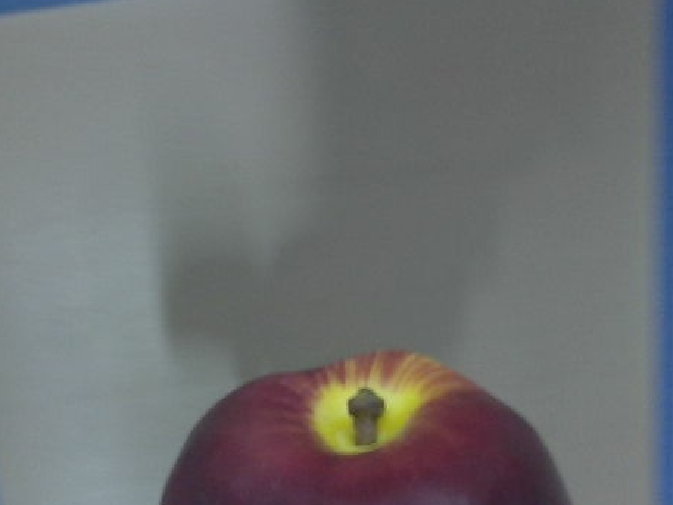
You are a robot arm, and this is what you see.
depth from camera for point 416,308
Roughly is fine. approximately 0.23 meters
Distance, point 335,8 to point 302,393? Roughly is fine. approximately 0.13 meters
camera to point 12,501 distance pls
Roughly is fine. approximately 0.23 meters
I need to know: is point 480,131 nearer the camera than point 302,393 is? no
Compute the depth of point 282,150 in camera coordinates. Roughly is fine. approximately 0.22 meters
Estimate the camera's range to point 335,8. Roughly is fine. approximately 0.22 meters
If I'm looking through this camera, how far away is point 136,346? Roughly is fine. approximately 0.22 meters
